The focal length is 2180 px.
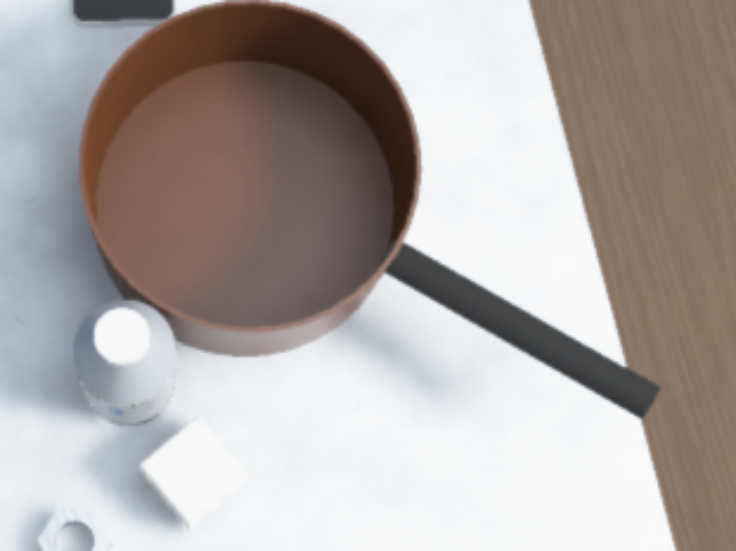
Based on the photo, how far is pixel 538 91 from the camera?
1.408 m

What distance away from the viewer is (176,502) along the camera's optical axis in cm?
129.3

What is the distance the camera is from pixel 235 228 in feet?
4.495

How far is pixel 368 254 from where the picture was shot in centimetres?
137.4

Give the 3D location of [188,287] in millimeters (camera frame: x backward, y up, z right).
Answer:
(-1361, -7, -112)

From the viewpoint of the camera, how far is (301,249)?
1.371 m

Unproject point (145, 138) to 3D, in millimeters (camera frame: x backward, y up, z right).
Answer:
(-1376, 87, -141)

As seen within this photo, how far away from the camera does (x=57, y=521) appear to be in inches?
51.61

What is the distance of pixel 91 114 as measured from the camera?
1262 mm

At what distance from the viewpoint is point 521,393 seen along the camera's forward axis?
1.370 metres

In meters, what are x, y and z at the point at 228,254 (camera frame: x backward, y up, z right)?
(-1.367, 0.013, -0.088)

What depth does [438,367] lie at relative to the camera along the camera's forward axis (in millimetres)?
1369
